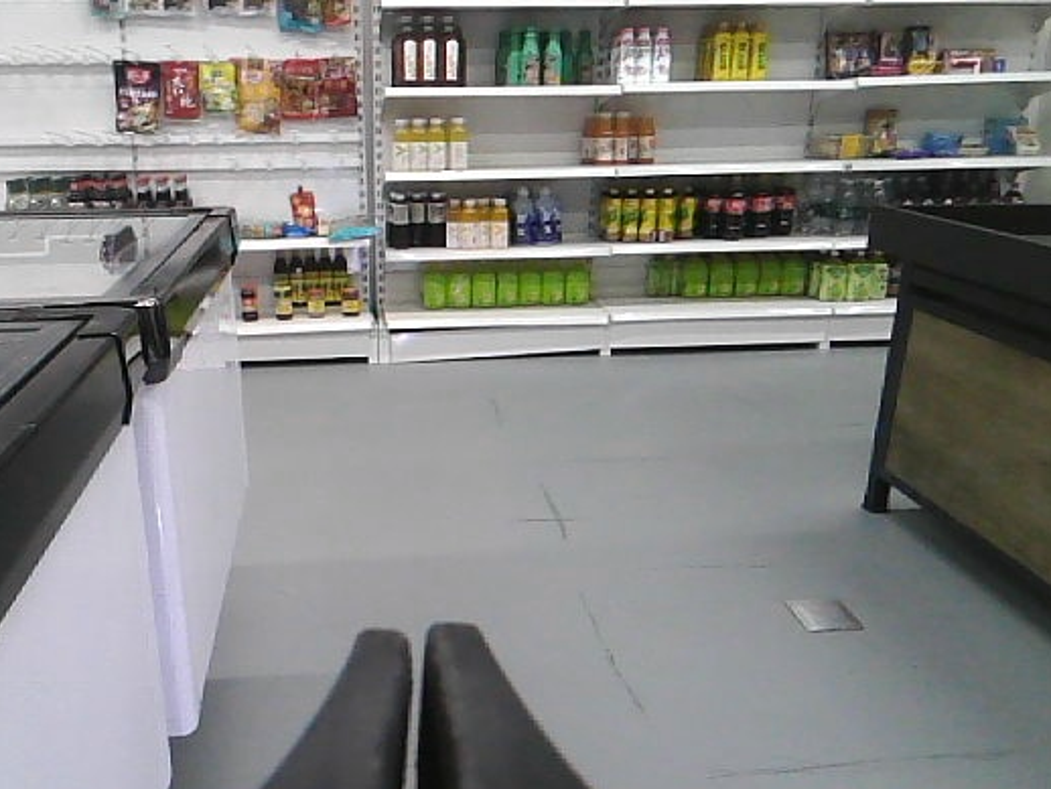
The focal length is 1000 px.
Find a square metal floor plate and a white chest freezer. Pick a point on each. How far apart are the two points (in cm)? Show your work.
Square metal floor plate: pixel (826, 615), depth: about 203.6 cm
White chest freezer: pixel (43, 672), depth: about 66.3 cm
Gap across the image: about 108.3 cm
Depth gap = 203.6 - 66.3 = 137.3 cm
Distance = sqrt(gap across the image^2 + depth gap^2) = sqrt(108.3^2 + 137.3^2) = 174.9 cm
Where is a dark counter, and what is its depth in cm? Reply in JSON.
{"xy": [995, 406], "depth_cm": 203.2}
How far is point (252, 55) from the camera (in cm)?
383.8
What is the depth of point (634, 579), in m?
2.19
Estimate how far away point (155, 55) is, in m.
3.81
